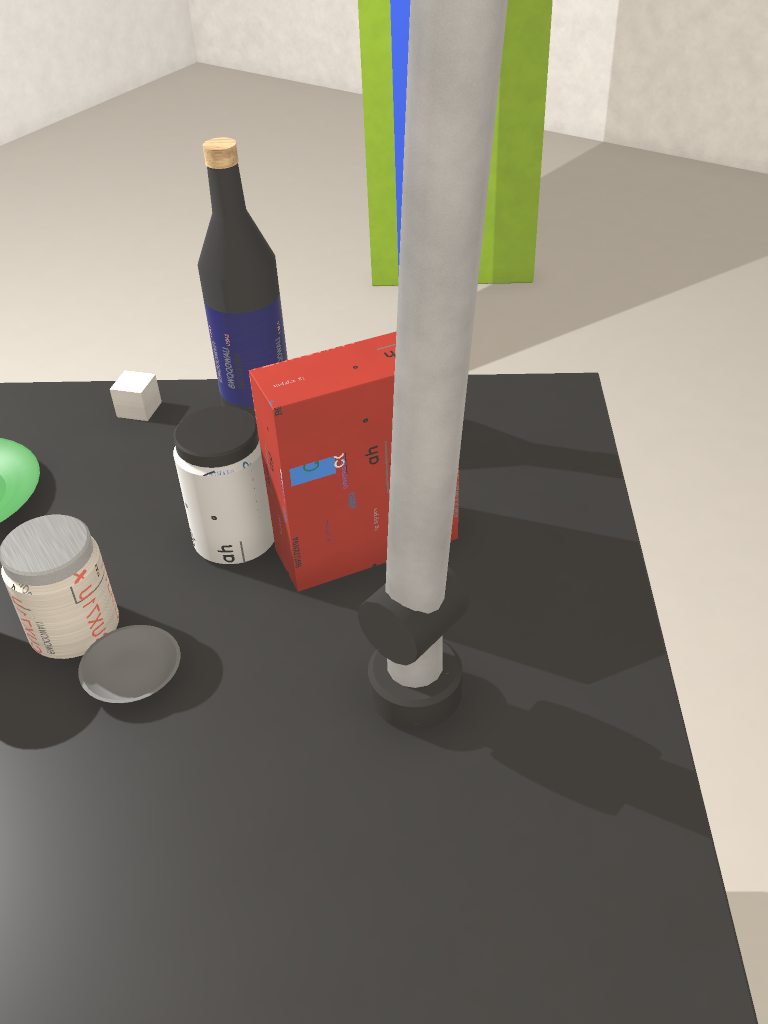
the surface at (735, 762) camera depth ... 69.0in.
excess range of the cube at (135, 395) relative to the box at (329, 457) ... 10.5in.
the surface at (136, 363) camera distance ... 110.6in.
